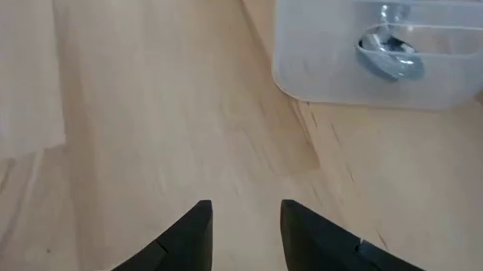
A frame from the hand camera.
how far up or down should you move the gripper, in its own frame, to line up on the silver spoon at pixel (390, 60), in millimeters? No need to be exact.
42 up
Moving forward 40mm along where it's aimed, does the hand stay short of the silver spoon at pixel (390, 60)? True or false?
True.
Which direction, left or right, aligns the end effector with the silver spoon at pixel (390, 60)?
right
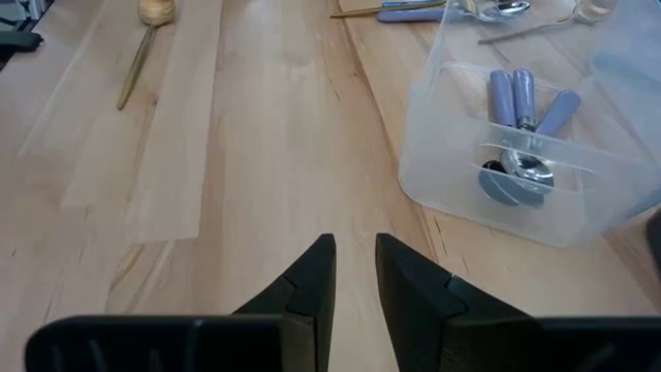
how far up or down should you move the gripper, in its own frame, to line up on the gold spoon at pixel (155, 17), in millimeters? No need to be exact.
101 up
Moving forward 600mm along where it's aimed, does the hand stay short of the gold spoon at pixel (155, 17)? True or false?
False.
Which direction, left or right, aligns the end effector with the gold spoon at pixel (155, 17)?
left
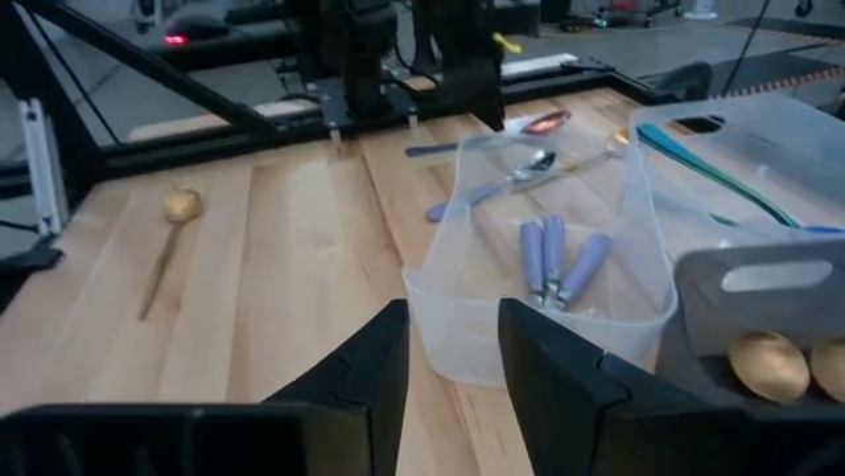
how far up or down should you move the gripper, in its own frame, to line up on the gold spoon at pixel (767, 358), in millimeters? No need to be exact.
95 down
Moving forward 600mm along where it's aimed, does the hand stay short of the handle at pixel (597, 249)? True or false?
False.
Which direction, left or right, aligns the end effector with the handle at pixel (597, 249)?
right
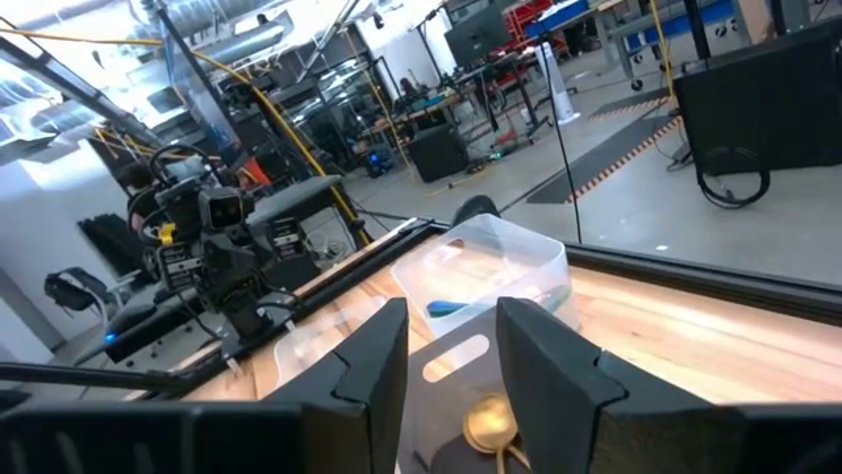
how far up or down should you move the gripper, in its own frame, to line up on the gold spoon at pixel (490, 425), in millimeters? No need to be exact.
190 down
Moving forward 68mm along where it's aimed, does the hand stay short of the gold spoon at pixel (490, 425)? True or false?
True.
Which direction, left or right, aligns the end effector with the gold spoon at pixel (490, 425)?
right
